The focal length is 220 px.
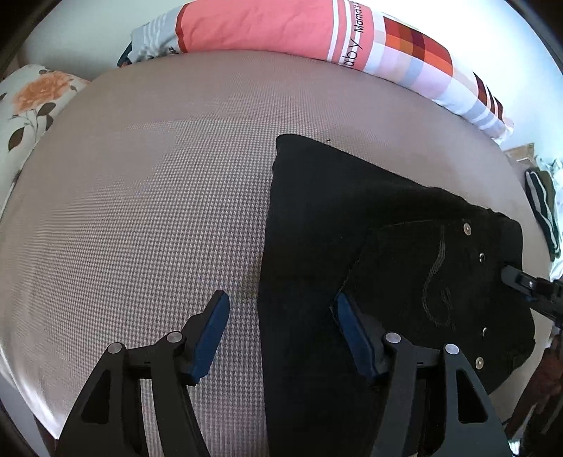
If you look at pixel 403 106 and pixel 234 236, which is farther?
pixel 403 106

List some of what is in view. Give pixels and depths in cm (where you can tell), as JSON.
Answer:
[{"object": "taupe woven bed cover", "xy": [140, 210], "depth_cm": 14.1}, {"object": "floral pillow", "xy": [27, 105]}]

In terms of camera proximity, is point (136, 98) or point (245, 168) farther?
point (136, 98)

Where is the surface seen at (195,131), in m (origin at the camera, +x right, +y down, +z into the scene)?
(-0.086, -0.105, 0.182)

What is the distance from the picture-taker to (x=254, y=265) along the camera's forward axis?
0.137 metres

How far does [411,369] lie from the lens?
0.166ft

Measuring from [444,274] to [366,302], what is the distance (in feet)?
0.233

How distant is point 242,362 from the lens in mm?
111

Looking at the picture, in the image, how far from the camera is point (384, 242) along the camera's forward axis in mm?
131

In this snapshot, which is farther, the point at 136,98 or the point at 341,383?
the point at 136,98

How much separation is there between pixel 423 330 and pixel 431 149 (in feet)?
0.817

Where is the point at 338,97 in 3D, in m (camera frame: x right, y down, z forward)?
(0.077, -0.192, 0.243)

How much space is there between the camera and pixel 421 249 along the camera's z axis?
0.132 meters

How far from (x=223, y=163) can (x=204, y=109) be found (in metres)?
0.095

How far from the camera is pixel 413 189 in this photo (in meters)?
0.135

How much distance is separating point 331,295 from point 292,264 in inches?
1.13

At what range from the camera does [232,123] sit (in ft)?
0.629

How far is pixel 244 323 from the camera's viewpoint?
121 millimetres
